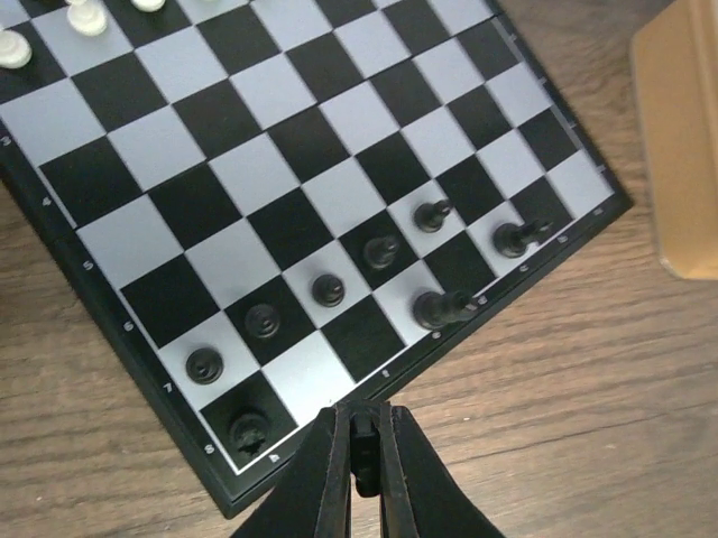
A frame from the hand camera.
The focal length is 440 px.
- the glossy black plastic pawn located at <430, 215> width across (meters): 0.014
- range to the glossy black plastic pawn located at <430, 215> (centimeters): 21.9
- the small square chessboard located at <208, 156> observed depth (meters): 0.208
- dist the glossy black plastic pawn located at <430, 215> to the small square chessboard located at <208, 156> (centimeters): 11.1
